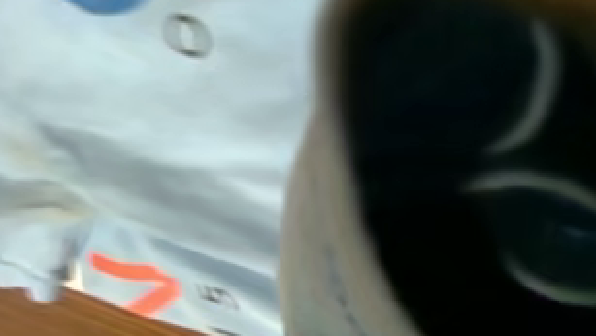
Can you tell if pixel (103, 292) is closer to the camera than pixel (235, 290)? -> Nope
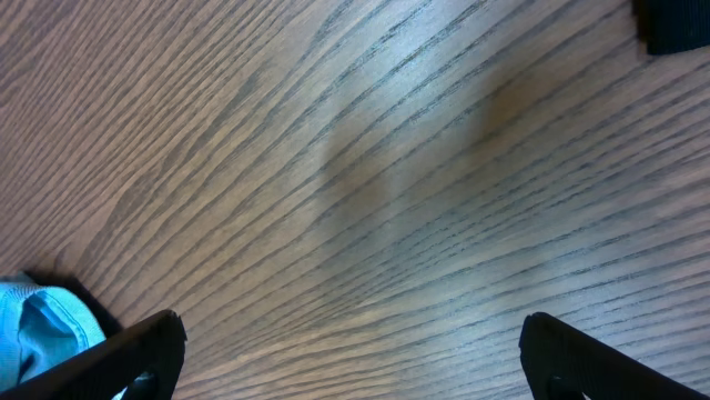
Can you tell if pixel (287, 187) is closer to the camera than pixel (219, 336)? -> Yep
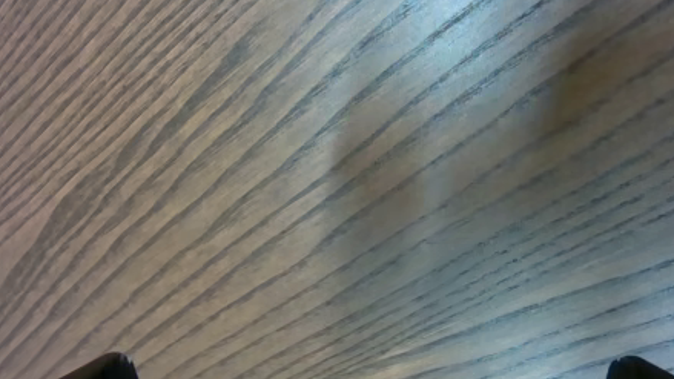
Can you tell if pixel (177, 91) is closer to the camera than pixel (512, 32)? -> Nope
